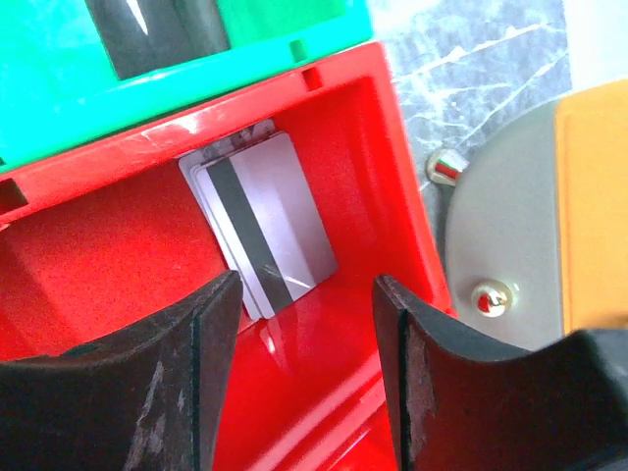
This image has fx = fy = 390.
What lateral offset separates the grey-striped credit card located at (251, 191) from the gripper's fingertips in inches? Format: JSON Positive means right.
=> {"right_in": -1.3}
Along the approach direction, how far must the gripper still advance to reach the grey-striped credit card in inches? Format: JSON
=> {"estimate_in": 2.2}
